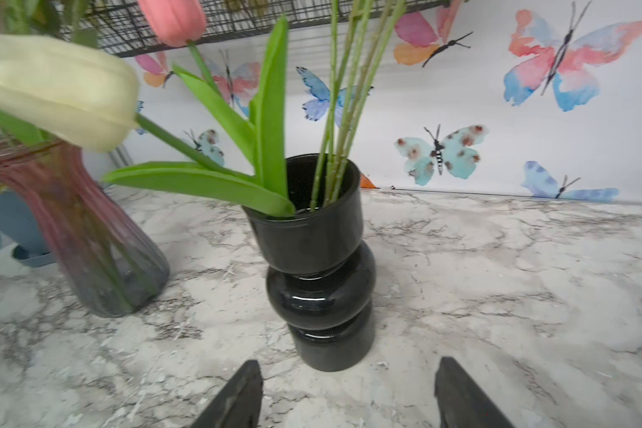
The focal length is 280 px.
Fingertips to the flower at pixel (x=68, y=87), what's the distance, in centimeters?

Right now, the flower at pixel (x=68, y=87) is 12.8 cm from the gripper tips.

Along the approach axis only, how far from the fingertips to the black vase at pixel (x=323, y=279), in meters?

The black vase at pixel (x=323, y=279) lies ahead of the gripper tips, along the gripper axis, by 0.119 m.

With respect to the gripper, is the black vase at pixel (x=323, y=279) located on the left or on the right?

Relative to the end effector, the black vase at pixel (x=323, y=279) falls on the left.

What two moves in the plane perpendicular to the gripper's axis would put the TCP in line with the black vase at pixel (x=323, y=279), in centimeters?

To line the gripper up with the black vase at pixel (x=323, y=279) in its own frame, it should move 1.5 cm left and 5.6 cm down.

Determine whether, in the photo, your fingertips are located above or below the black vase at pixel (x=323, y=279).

The fingertips appear below the black vase at pixel (x=323, y=279) in the photo.

